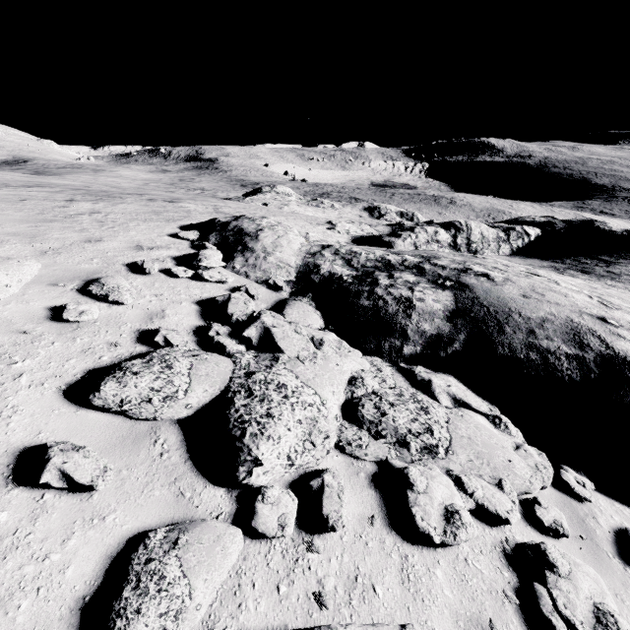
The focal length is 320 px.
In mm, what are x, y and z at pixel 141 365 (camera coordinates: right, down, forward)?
(-2325, 678, 4215)

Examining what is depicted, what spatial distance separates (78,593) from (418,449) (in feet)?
12.8

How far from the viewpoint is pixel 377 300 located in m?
7.48

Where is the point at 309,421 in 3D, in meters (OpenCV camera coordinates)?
(-0.07, 1.43, 4.21)

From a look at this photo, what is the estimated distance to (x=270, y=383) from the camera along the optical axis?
4.48 meters

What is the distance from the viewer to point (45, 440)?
3281 mm

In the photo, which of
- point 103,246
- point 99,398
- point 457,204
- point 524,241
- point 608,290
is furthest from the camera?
point 457,204

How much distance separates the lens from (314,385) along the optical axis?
15.8 ft

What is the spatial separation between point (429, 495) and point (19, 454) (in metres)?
4.48

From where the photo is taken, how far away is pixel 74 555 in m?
2.54

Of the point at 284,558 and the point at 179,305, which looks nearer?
the point at 284,558

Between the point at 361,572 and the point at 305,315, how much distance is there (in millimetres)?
4841

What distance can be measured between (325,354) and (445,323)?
10.1 ft

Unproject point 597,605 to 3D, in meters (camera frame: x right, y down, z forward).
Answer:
(2.99, 3.08, 3.34)

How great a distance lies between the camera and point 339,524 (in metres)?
3.24

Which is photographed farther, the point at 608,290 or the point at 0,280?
the point at 608,290

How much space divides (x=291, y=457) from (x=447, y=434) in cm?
252

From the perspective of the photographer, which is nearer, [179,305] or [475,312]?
[179,305]

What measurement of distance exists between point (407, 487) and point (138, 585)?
2929 mm

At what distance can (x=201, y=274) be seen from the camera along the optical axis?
7668 millimetres

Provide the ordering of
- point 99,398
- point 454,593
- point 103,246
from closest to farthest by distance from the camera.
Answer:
point 454,593 < point 99,398 < point 103,246

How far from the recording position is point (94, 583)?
2.43 metres

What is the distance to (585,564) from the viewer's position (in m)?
3.76
